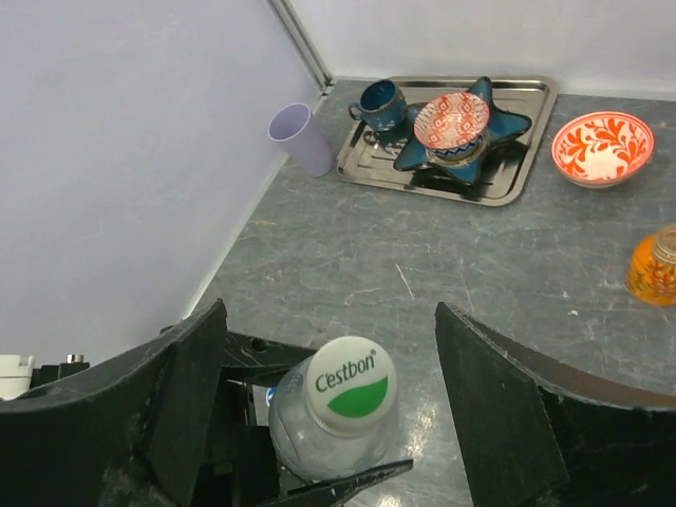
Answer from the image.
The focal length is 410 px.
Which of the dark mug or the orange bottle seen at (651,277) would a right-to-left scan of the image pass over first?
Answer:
the orange bottle
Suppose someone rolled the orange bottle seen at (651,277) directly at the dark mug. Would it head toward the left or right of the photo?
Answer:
left
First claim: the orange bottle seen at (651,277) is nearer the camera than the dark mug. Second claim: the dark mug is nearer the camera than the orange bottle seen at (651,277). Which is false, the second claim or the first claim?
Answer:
the second claim
